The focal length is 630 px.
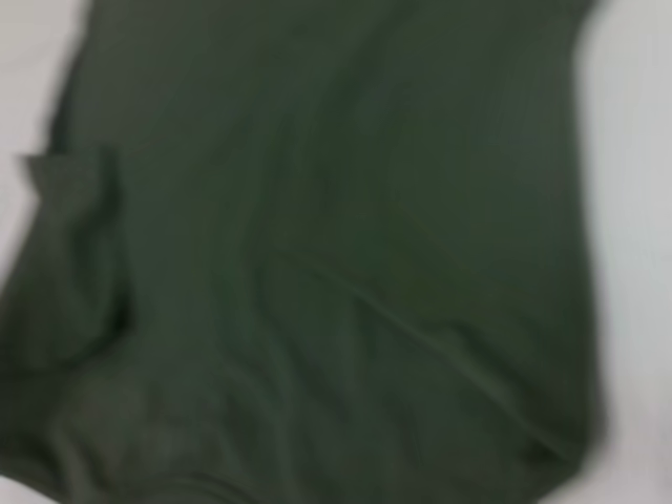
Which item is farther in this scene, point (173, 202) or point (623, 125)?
point (173, 202)

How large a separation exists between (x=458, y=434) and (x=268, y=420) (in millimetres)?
116

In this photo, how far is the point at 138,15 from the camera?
22.23 inches

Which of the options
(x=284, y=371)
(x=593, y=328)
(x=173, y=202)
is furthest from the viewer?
(x=173, y=202)

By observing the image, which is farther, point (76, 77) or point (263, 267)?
point (76, 77)

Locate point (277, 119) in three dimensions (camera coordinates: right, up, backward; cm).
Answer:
(-4.2, 8.7, -41.2)

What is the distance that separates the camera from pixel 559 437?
0.858 feet

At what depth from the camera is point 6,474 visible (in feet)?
1.60

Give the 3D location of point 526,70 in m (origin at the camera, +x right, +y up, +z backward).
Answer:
(0.088, 0.087, -0.307)

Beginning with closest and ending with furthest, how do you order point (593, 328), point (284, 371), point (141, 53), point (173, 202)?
point (593, 328)
point (284, 371)
point (173, 202)
point (141, 53)

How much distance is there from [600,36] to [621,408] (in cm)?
16.6

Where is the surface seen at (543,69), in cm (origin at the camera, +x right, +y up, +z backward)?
(9.5, 8.7, -30.3)

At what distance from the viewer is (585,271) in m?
0.27

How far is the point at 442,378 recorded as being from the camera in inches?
11.68

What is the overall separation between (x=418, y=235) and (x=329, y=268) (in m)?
0.06

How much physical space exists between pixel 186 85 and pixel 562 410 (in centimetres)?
36.5

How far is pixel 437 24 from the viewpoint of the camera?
35.1 cm

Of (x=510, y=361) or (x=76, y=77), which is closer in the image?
(x=510, y=361)

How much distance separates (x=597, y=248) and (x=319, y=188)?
0.16m

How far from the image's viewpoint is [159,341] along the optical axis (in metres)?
0.43

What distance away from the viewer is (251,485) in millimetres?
351

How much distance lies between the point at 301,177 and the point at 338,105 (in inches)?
1.91

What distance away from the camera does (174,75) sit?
506mm
